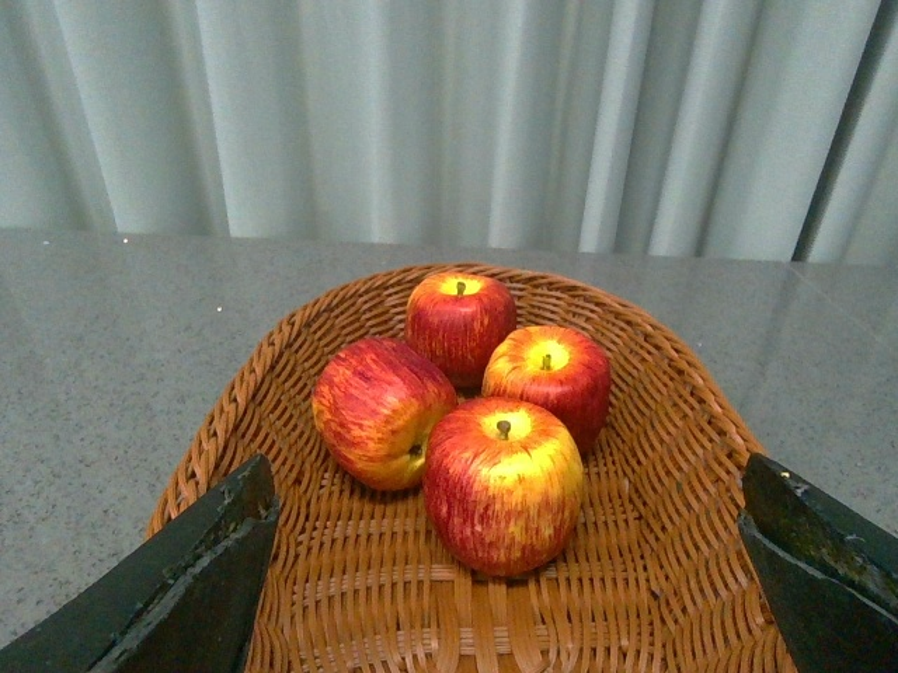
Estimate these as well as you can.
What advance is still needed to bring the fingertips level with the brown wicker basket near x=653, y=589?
79 millimetres
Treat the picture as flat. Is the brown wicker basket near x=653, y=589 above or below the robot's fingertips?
Below
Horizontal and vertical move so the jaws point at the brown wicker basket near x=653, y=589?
Right: 80 millimetres, then down: 144 millimetres
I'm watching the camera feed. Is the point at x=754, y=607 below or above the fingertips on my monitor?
Below
